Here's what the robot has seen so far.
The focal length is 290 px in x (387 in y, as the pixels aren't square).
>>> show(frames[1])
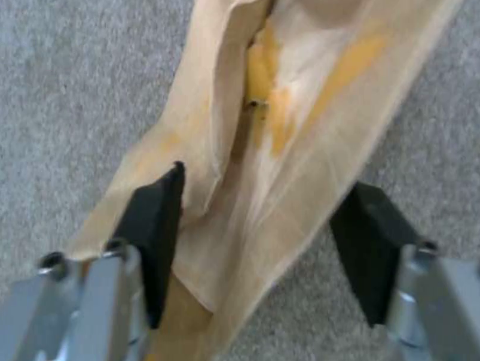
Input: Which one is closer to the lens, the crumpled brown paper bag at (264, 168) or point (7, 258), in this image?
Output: the crumpled brown paper bag at (264, 168)
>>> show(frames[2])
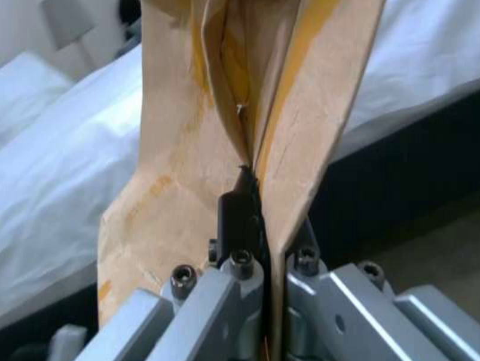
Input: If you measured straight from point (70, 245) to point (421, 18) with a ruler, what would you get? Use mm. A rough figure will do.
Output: 650mm
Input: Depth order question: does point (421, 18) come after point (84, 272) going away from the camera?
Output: no
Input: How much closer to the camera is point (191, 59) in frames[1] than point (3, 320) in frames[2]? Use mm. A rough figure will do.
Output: 378mm
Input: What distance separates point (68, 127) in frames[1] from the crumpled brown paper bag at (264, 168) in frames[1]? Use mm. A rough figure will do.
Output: 158mm
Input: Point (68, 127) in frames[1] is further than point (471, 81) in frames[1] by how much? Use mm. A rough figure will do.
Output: 100mm
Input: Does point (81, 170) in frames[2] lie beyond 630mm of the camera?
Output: no
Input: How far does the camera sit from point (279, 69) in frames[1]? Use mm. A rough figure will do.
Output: 138mm
